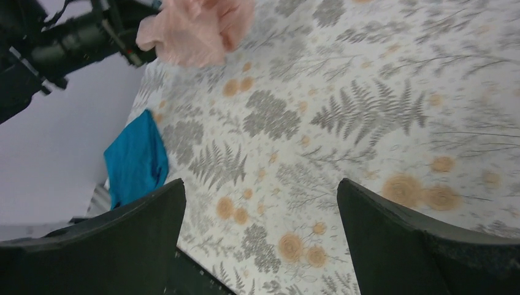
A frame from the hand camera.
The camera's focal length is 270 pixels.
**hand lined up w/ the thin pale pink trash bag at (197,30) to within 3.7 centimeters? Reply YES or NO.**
NO

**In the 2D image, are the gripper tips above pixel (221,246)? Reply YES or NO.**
YES

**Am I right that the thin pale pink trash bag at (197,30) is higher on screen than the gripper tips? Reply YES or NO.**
YES

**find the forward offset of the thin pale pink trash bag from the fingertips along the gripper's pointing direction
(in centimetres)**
21.8

